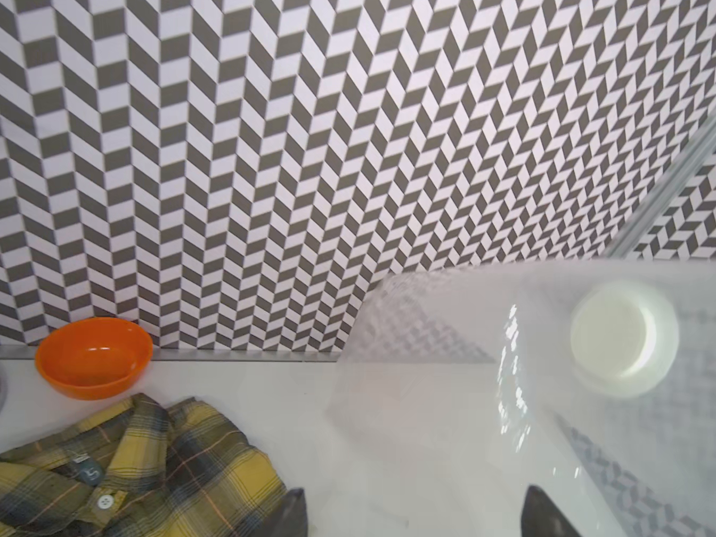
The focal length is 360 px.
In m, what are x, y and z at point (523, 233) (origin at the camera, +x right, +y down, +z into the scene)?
(0.308, -0.060, 0.644)

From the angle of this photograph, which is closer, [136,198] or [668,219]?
[136,198]

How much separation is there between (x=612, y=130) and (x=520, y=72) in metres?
0.228

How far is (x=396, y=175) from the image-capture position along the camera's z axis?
0.494m

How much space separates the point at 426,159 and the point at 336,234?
161mm

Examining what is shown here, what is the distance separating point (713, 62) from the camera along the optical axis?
52.8 cm

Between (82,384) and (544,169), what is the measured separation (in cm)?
71.8

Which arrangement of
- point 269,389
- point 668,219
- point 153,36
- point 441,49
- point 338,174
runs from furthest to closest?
point 668,219, point 269,389, point 338,174, point 441,49, point 153,36

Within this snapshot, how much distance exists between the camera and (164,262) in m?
0.487

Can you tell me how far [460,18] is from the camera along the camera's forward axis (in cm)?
39.3

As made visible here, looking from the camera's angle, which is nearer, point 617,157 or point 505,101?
point 505,101

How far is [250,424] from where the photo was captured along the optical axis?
537 millimetres

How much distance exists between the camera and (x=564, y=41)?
17.32 inches

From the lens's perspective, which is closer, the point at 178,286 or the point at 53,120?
the point at 53,120

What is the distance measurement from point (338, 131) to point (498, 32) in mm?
215

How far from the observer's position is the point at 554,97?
0.487 m

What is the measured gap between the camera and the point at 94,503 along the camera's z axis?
0.362 m

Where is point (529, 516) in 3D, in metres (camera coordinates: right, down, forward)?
(0.040, 0.054, 0.078)

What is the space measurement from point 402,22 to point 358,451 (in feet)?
1.793

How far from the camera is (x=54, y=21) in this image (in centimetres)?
32.2

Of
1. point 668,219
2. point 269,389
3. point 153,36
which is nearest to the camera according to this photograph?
point 153,36

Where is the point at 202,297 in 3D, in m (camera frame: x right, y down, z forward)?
(-0.225, 0.041, 0.537)

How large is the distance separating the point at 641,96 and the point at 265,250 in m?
0.607
